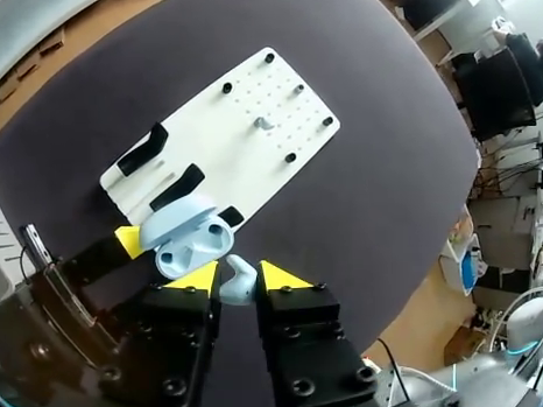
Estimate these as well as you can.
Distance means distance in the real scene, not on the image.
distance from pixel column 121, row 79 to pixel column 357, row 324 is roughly 51.0 cm
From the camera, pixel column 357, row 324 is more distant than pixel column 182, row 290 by 27.2 cm.
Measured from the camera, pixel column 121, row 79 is 25.4 cm away.
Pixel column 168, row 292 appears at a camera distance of 8.2 cm.
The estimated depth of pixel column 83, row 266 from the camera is 11.8 cm.
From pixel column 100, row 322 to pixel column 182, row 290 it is 11.0 cm.
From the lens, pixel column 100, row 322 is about 12.9 cm away.
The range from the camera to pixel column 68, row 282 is 11.1 cm.
